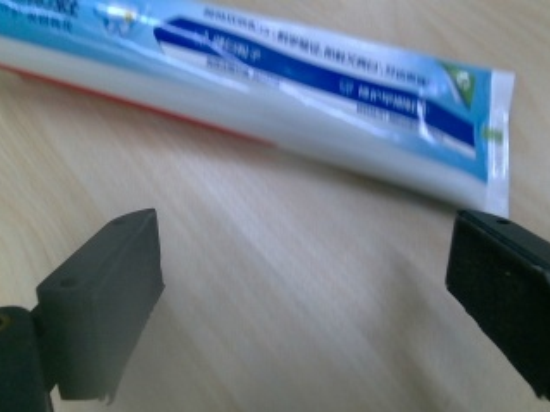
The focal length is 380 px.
Hey, which is nearer the camera, the point at (x=43, y=111) or the point at (x=304, y=366)? -> The point at (x=304, y=366)
is the point at (x=281, y=18) behind the point at (x=240, y=352) depth-wise -> Yep
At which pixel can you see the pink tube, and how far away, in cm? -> Pink tube not visible
